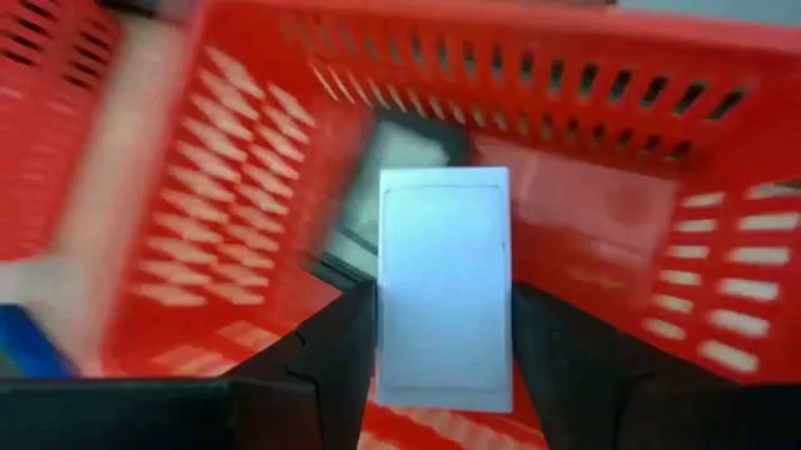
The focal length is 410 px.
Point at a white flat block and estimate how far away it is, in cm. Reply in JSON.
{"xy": [444, 288], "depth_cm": 10.4}
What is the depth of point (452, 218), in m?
0.106
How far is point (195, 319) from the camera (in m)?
0.129
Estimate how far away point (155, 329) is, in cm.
11.9
